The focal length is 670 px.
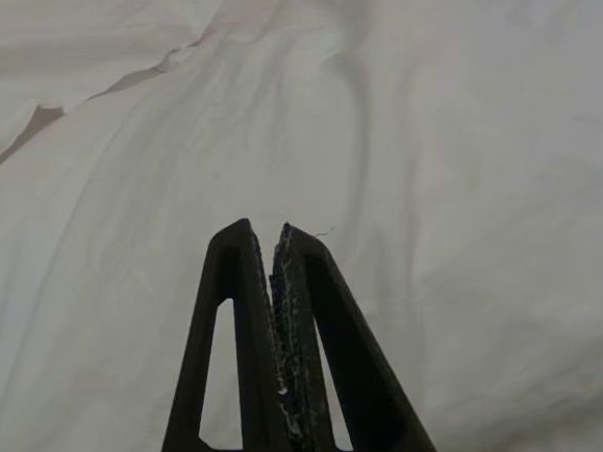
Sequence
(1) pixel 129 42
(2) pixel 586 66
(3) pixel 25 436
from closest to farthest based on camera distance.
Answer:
(3) pixel 25 436 < (2) pixel 586 66 < (1) pixel 129 42

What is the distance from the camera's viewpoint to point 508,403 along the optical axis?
12.88 inches

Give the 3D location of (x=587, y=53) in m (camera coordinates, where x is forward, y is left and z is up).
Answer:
(0.395, -0.155, 0.093)

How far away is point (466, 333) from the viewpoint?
1.050 ft

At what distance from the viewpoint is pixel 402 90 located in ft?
1.208

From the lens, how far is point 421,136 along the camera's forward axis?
1.150 ft

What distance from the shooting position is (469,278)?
0.323 meters

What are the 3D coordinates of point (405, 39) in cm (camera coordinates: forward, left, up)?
(39.5, -5.7, 10.4)

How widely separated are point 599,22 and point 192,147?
243 mm

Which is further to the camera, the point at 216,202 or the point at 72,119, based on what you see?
the point at 72,119

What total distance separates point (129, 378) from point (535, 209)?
21.0cm

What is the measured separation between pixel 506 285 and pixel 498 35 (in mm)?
156

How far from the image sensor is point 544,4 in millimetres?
424

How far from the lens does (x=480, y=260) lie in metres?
0.326

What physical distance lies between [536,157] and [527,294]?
0.231 ft

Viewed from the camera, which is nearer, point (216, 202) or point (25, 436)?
point (25, 436)

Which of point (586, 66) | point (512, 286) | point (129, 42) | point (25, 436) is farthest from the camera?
point (129, 42)

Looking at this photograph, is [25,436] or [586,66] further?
[586,66]

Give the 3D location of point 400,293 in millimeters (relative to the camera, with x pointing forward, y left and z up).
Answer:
(316, -45, -32)

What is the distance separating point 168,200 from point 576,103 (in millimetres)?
218

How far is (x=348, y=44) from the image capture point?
40.0 centimetres

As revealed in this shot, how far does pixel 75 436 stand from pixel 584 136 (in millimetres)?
289

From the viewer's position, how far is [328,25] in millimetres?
430
